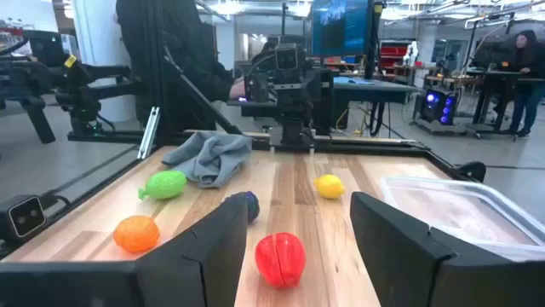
Operator: If a person described the yellow lemon as being to the left of the green fruit near column 165, row 184 here, did they get it right?
A. no B. yes
Robot: A
Operator: To put a marker next to the green fruit near column 165, row 184 on the side farthest from the yellow lemon, should it go on the right or left of the green fruit near column 165, row 184 in the photo?
A. right B. left
Robot: B
